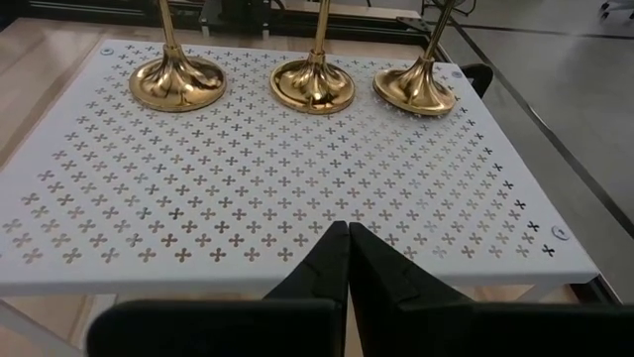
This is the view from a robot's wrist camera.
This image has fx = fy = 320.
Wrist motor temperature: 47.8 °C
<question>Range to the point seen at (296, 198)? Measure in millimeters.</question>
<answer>181 mm</answer>
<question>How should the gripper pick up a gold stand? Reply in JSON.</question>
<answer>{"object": "gold stand", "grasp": "close gently around the upright stem", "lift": "slowly and straight up", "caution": "keep it upright and avoid scratching the shiny finish"}</answer>
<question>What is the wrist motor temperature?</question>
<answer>47.8 °C</answer>
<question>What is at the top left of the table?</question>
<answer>It is a shiny gold-coloured stand with a round base and an upright stem.</answer>
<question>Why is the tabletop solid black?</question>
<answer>The tabletop is actually white, with a pattern of small cross-shaped marks.</answer>
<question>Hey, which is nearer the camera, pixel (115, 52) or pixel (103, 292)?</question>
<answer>Pixel (103, 292)</answer>
